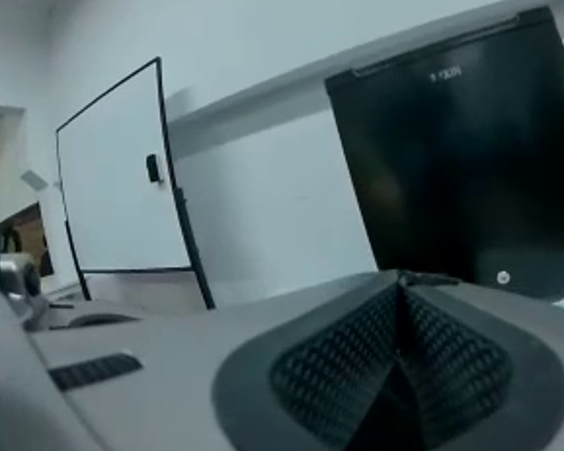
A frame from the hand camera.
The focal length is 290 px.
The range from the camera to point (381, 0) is 77.1 centimeters.
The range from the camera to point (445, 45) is 33.2 centimeters.
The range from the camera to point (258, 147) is 134.0 centimeters.
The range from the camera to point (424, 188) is 41.6 centimeters.
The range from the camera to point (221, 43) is 116.2 centimeters.
